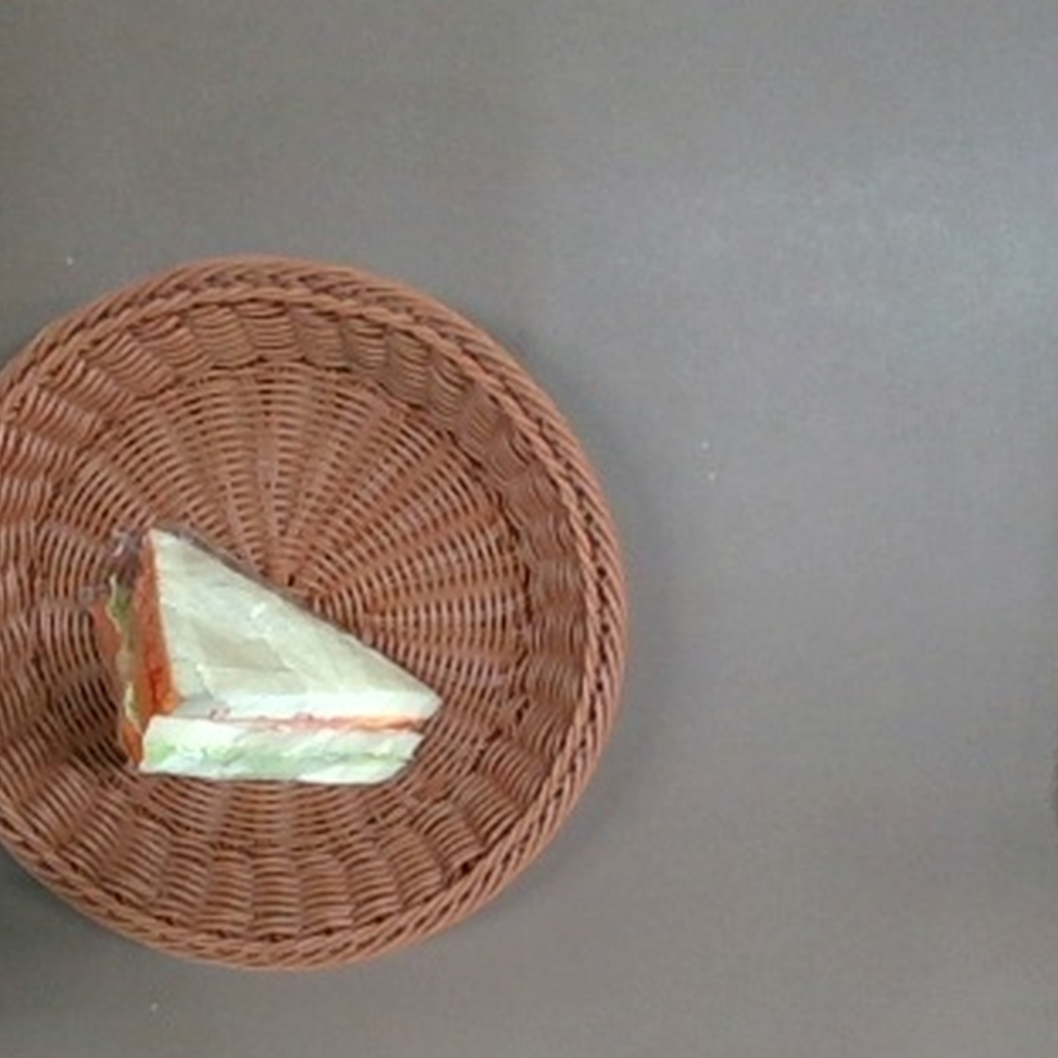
[request] Which way, left or right, is the wrong direction to pan the camera to centre the round reddish-brown basket at (313, 418)?
[reply] Right
[request] With the round reddish-brown basket at (313, 418) in the right hand and the sandwich at (239, 690) in the left, each pinched across its width, which hand has the smaller gap between its fingers, right arm or left arm?
[reply] Left arm
